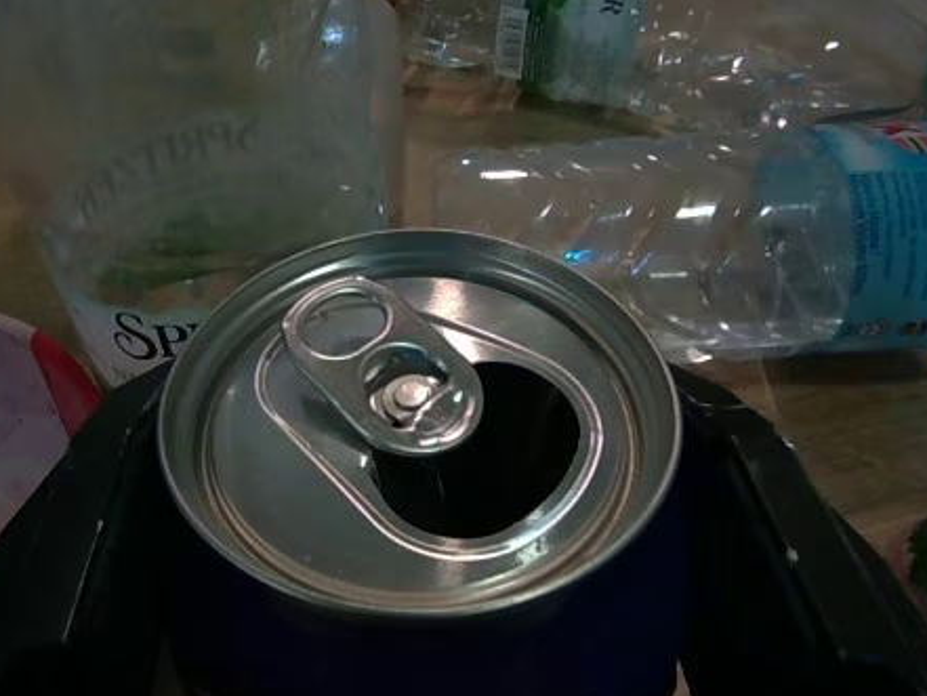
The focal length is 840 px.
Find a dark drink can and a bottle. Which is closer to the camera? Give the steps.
Dark drink can: pixel (421, 430), depth ≈ 7.6 cm
Bottle: pixel (719, 32), depth ≈ 27.6 cm
Depths: 7.6 < 27.6
Answer: dark drink can
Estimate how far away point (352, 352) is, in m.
0.081
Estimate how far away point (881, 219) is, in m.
0.173
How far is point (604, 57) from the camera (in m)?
0.283
